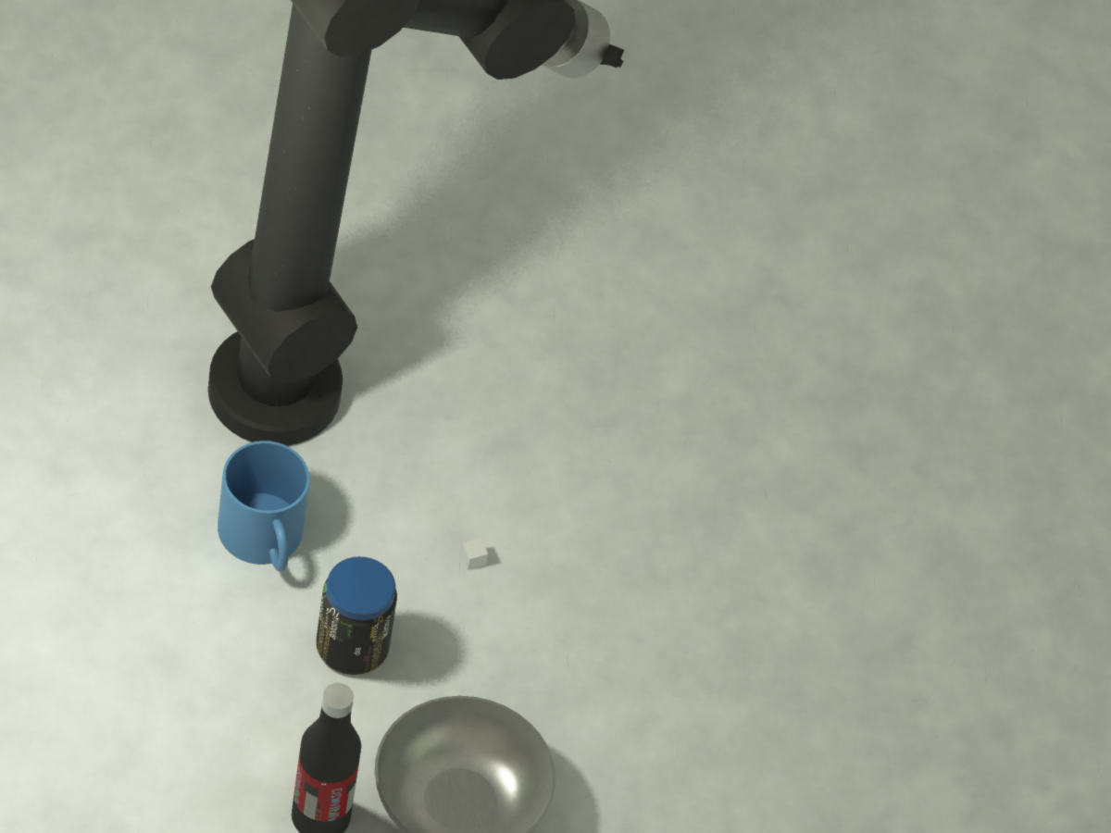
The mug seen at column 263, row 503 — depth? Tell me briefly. Approximately 534 cm.
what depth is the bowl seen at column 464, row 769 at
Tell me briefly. 518 cm from the camera.
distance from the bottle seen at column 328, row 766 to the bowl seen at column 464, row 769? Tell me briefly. The distance is about 22 cm.
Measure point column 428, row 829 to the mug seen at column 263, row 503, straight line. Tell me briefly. 42 cm or so.
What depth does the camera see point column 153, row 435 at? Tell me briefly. About 538 cm.
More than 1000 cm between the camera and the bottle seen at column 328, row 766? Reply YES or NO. NO
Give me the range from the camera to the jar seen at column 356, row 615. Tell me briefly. 514 cm.
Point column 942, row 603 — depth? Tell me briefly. It's about 536 cm away.
